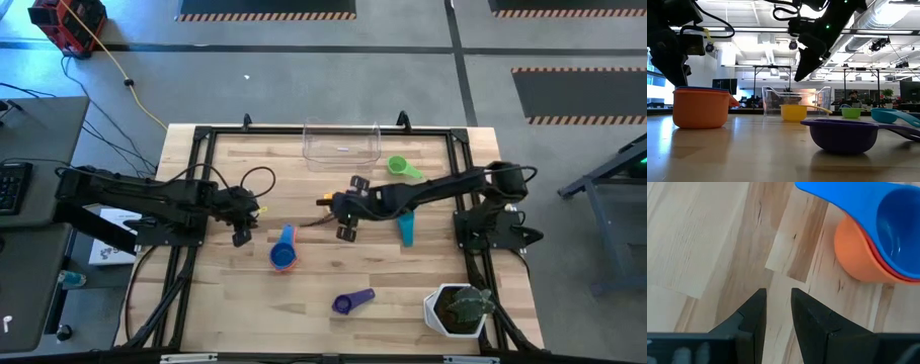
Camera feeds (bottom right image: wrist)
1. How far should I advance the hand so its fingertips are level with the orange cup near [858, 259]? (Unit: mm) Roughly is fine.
51 mm.
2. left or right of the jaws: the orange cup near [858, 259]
Right.
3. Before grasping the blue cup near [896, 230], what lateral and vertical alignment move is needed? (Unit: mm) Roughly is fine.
126 mm right; 27 mm up.
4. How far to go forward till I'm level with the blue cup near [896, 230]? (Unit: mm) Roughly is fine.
88 mm.
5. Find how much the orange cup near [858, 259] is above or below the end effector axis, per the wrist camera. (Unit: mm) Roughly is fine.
8 mm up.
